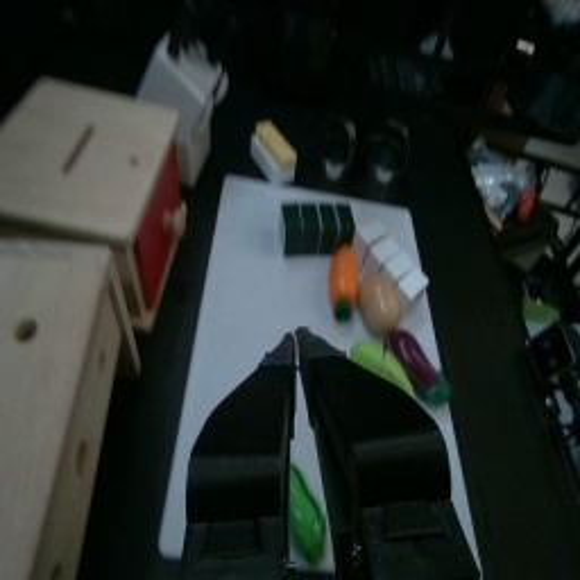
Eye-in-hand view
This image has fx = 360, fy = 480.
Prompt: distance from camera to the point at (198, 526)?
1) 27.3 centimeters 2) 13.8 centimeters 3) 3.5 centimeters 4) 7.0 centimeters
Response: 4

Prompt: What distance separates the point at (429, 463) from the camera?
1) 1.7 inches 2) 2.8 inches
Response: 2

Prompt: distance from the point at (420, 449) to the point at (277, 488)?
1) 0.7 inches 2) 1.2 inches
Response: 2

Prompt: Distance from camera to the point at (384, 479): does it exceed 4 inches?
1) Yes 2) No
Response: 2

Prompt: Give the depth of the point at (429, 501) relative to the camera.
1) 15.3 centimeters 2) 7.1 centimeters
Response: 2

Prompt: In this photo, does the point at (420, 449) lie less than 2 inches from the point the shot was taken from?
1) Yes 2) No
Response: 2

